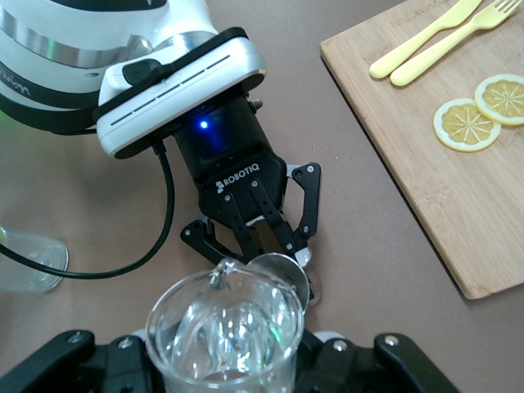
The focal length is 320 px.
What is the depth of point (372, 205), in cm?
32.9
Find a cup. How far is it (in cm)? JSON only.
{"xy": [224, 329], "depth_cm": 12.8}
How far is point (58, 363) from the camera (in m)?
0.091
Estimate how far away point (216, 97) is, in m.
0.207
